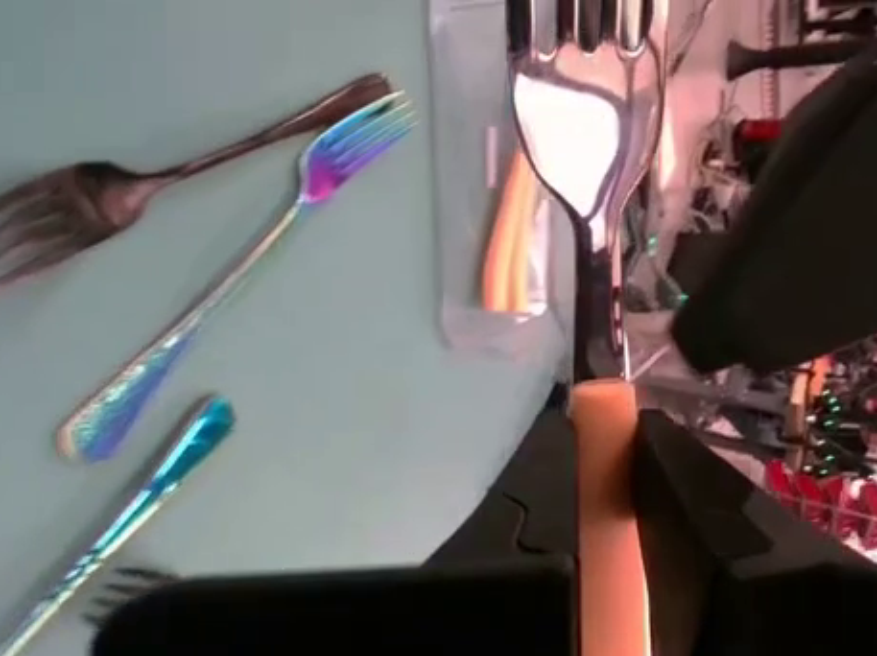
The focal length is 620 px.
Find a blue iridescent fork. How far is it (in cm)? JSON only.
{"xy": [367, 133], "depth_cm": 30.7}
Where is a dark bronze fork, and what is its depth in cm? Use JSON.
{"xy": [77, 204], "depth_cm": 20.2}
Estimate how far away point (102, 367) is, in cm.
21.7
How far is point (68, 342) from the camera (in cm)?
20.7
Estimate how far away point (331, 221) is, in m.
0.300
